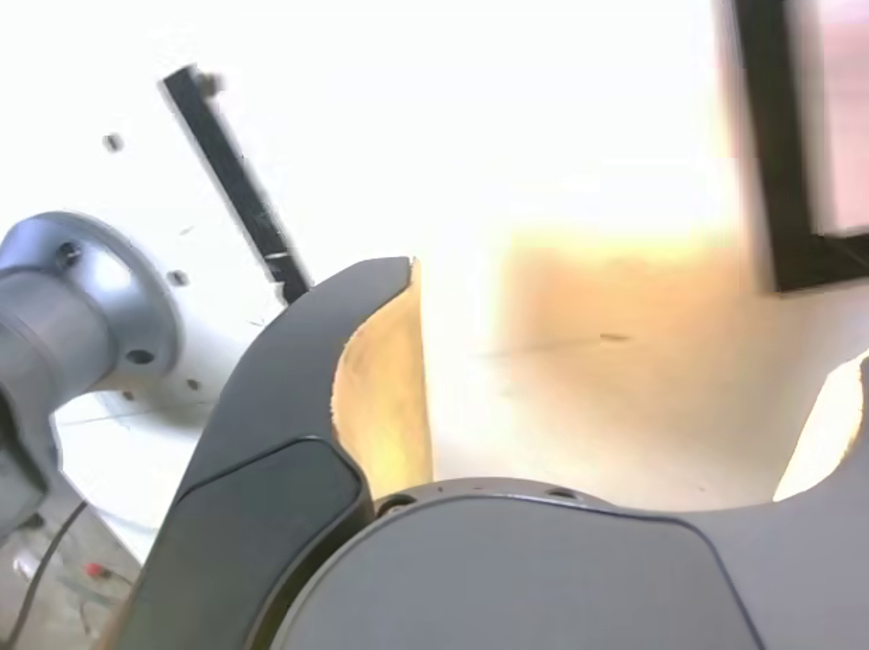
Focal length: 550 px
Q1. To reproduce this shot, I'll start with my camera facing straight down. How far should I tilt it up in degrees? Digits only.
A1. 36

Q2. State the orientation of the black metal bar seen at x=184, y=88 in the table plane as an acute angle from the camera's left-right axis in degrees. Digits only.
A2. 67

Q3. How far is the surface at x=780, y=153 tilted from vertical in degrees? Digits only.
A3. 90

